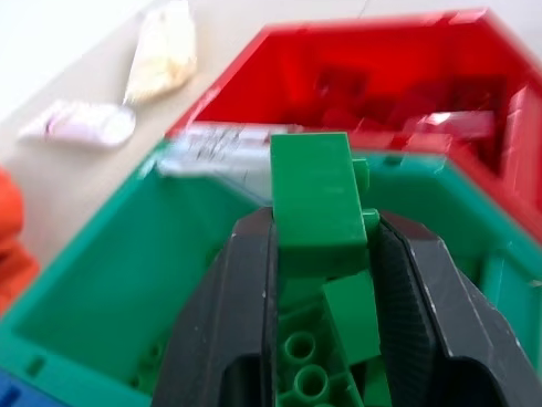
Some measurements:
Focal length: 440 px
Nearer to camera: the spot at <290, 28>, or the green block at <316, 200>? The green block at <316, 200>.
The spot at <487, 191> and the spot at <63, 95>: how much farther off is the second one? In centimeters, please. 36.9 cm.
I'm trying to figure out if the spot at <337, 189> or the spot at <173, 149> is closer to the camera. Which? The spot at <337, 189>.
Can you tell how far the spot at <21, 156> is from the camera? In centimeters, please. 44.1 cm.
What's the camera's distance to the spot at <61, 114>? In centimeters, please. 48.3 cm.
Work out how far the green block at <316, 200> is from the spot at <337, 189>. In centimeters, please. 0.5 cm.
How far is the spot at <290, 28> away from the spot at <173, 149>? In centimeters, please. 12.7 cm.
